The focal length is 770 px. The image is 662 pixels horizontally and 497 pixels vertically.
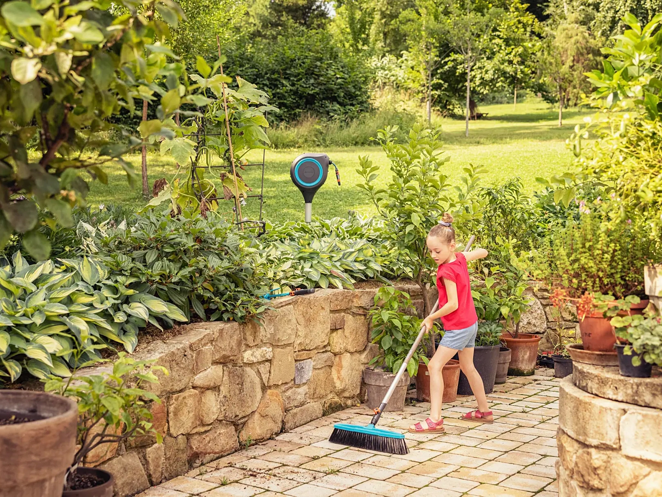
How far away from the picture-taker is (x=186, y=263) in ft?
13.9

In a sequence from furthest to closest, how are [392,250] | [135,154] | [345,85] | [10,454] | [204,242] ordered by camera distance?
[345,85]
[135,154]
[392,250]
[204,242]
[10,454]

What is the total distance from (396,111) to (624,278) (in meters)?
16.8

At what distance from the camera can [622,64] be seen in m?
3.25

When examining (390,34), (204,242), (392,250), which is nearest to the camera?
(204,242)

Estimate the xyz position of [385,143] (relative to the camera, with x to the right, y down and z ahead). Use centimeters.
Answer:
(40, -76, 561)

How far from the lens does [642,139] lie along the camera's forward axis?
10.3 ft

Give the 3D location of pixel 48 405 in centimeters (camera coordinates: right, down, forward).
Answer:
(-92, 51, 252)

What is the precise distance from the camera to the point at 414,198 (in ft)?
17.4

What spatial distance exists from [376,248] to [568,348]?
260cm

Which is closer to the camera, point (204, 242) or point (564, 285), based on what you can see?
point (564, 285)

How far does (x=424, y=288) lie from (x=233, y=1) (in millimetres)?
12044

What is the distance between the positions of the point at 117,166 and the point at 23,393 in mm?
12511

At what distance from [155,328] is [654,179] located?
8.25 ft

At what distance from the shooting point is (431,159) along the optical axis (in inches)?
209

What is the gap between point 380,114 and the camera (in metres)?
19.1

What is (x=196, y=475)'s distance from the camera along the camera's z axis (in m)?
3.94

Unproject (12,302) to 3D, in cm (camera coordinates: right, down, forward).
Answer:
(-145, 25, 353)

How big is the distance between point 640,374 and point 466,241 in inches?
141

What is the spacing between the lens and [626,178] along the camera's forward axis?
3.11 m

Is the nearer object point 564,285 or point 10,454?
point 10,454

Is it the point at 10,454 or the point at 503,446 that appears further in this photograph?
the point at 503,446

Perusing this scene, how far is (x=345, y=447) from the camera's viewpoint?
4.44 m
